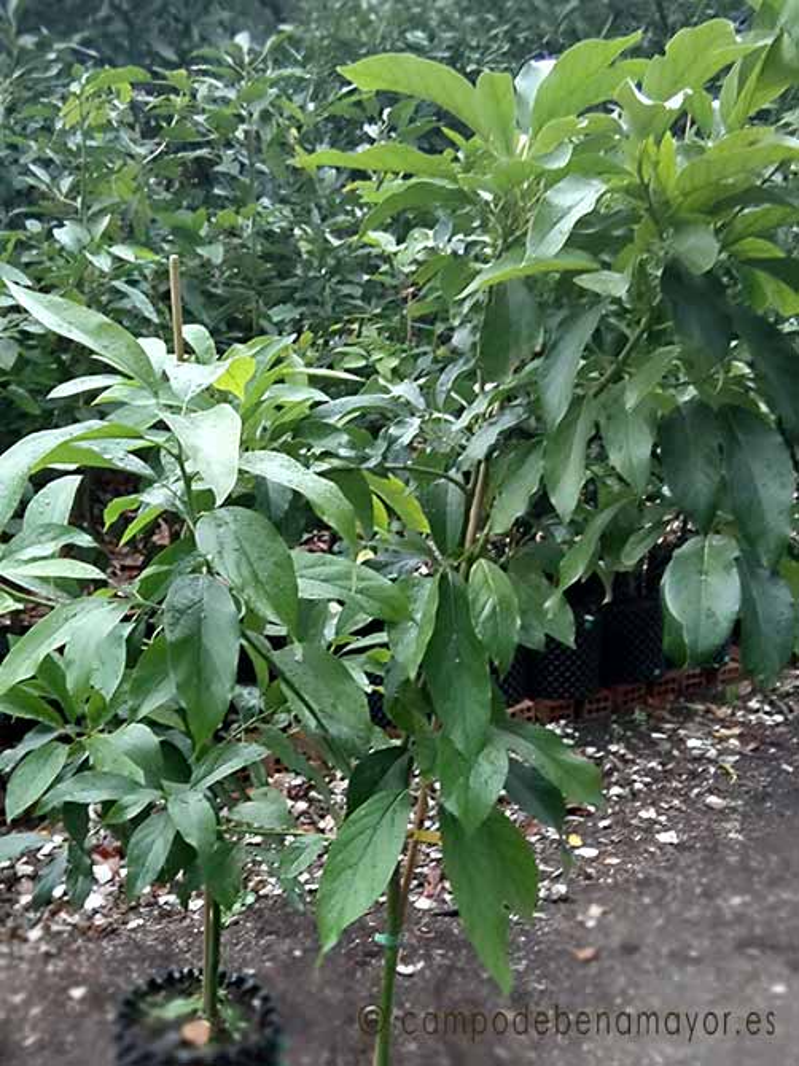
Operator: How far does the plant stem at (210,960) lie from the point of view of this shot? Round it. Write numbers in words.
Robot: one hundred ninety-seven centimetres
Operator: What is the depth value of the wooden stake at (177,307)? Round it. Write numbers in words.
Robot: one hundred ninety-four centimetres
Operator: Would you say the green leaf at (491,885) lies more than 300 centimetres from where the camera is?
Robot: no
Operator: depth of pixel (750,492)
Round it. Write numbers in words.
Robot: one hundred sixty-three centimetres
